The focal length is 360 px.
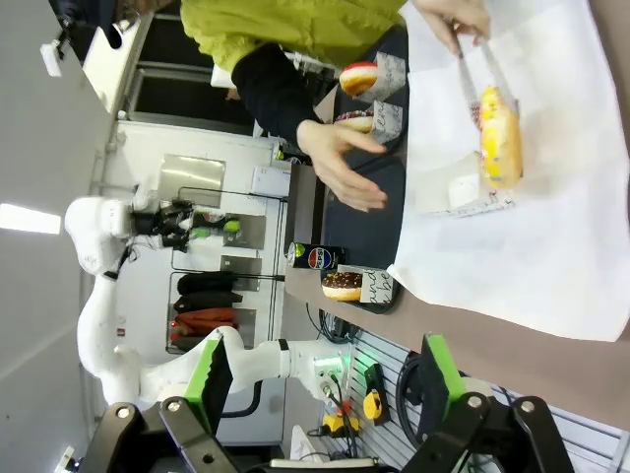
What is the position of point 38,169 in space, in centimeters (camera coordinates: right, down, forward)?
(-173.0, -45.9, 171.6)

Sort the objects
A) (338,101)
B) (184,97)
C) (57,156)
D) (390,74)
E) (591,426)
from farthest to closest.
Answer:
(184,97), (57,156), (338,101), (390,74), (591,426)

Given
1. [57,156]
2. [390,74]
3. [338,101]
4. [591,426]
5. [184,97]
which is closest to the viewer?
[591,426]

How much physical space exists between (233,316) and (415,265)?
3056 mm

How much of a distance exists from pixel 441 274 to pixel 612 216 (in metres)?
0.219

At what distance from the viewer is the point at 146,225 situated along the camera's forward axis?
0.712m

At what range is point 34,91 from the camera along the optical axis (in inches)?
56.26

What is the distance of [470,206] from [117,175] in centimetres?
345.2

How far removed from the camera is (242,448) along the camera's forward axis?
3.136 m

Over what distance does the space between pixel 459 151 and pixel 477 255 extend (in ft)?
0.396

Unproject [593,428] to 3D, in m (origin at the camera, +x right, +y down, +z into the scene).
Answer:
(0.341, 0.227, 0.298)

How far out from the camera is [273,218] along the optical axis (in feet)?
11.259

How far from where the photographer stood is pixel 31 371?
1.691 metres

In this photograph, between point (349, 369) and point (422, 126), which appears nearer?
point (422, 126)

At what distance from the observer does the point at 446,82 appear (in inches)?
15.61

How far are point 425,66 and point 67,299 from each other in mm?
2900

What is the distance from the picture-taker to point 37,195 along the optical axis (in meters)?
1.751

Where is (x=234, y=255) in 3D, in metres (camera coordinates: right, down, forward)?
(-0.763, 0.115, 3.304)

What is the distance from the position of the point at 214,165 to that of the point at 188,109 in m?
0.670

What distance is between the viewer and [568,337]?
240 mm

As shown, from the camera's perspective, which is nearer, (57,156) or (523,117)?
(523,117)

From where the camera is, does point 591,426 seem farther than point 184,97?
No

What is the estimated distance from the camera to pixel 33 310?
178.5 cm
